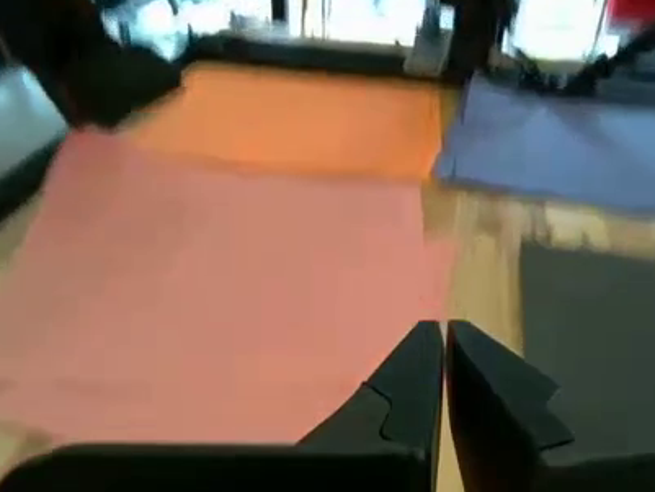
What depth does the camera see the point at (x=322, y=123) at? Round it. That's 22 inches.
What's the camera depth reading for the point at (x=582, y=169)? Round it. 19 inches.
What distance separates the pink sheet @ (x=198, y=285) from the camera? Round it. The depth is 15 inches.
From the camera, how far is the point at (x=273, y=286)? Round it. I'd say 14 inches.
